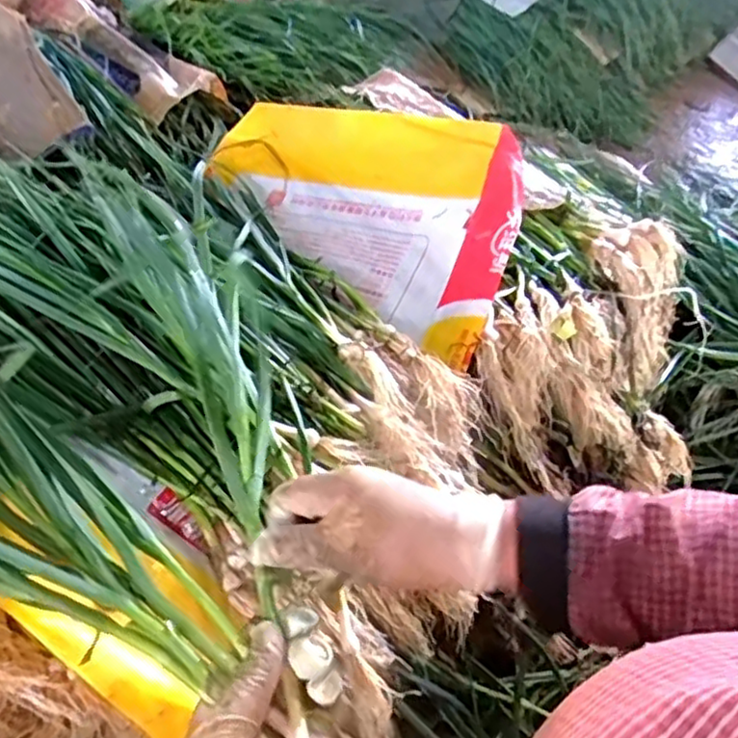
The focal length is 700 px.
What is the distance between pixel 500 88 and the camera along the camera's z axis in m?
1.49

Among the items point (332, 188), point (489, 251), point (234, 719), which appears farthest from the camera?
point (332, 188)

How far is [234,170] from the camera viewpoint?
911 millimetres

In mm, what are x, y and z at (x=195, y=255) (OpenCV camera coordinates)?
(-148, -97, 593)

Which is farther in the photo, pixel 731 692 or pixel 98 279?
pixel 98 279

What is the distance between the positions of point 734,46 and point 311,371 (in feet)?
5.50

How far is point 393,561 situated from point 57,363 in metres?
0.36

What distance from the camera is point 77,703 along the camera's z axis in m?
0.45

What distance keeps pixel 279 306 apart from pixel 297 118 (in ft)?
1.06

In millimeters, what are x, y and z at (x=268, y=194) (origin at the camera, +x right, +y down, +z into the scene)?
(-125, -217, 861)

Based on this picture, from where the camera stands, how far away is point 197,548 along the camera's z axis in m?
0.55

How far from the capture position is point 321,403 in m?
0.63

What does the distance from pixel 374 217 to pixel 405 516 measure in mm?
509

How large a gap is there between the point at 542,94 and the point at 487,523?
4.497 ft

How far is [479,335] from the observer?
0.70 meters

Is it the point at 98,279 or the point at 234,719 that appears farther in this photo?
the point at 98,279

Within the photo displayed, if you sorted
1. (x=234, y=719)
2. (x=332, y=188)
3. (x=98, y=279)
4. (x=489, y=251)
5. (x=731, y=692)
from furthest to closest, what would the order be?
(x=332, y=188) > (x=489, y=251) > (x=98, y=279) > (x=234, y=719) > (x=731, y=692)

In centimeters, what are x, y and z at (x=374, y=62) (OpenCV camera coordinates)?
(1.0, -58.9, 133.6)

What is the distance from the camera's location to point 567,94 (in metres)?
1.58

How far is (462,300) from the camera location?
0.72m

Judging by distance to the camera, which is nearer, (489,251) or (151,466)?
(151,466)

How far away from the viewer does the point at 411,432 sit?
61.0 centimetres

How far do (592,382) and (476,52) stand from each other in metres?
1.03
